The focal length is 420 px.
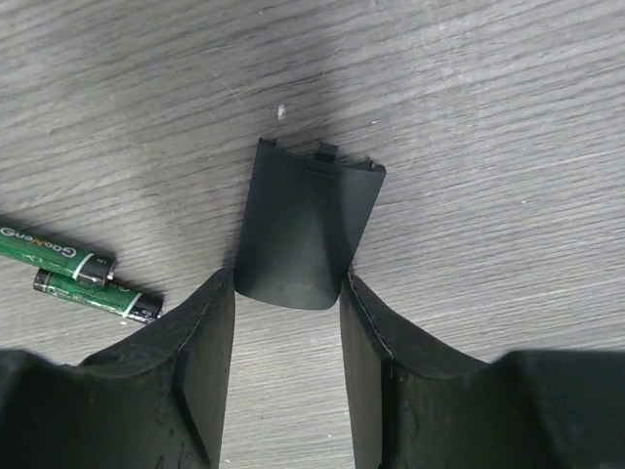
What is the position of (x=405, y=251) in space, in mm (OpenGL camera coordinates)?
(32, -6, -146)

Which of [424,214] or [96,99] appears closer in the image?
[96,99]

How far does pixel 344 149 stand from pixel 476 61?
0.137ft

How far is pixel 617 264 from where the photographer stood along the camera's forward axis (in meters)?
0.151

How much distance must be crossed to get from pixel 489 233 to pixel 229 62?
0.098 m

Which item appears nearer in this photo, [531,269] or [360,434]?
[360,434]

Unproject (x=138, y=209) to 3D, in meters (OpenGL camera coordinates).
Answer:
(-0.057, 0.008, -0.135)

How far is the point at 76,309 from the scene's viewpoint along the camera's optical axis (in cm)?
15.7

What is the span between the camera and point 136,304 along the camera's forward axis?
14.7 cm

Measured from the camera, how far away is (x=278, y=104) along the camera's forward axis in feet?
0.387

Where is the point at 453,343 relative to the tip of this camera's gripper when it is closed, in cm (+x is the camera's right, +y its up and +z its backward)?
(6.5, -2.6, -2.1)

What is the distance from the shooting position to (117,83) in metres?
0.114

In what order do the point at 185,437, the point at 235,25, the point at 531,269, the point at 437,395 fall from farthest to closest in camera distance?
1. the point at 531,269
2. the point at 235,25
3. the point at 185,437
4. the point at 437,395

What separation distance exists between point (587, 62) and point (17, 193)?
6.76 inches

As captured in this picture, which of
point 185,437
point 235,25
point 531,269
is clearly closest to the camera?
point 185,437

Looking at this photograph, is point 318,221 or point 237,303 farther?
point 237,303

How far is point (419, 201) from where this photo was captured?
0.445 ft

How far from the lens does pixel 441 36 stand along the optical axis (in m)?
0.110

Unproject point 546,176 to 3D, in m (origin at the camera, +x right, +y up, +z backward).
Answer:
(0.072, 0.018, -0.132)

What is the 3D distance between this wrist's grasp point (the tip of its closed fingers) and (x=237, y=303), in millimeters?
23

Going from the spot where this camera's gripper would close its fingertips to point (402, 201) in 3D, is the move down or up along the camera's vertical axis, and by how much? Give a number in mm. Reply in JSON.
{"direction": "up", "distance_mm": 28}

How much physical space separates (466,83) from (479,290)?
7.6 cm

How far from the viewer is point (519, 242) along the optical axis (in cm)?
14.5

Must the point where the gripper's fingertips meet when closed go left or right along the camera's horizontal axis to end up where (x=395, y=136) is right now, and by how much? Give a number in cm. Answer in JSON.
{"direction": "right", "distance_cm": 3.2}

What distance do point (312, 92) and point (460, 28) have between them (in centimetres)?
4.1

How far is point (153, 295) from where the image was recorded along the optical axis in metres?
0.154

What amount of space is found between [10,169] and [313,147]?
0.309 ft
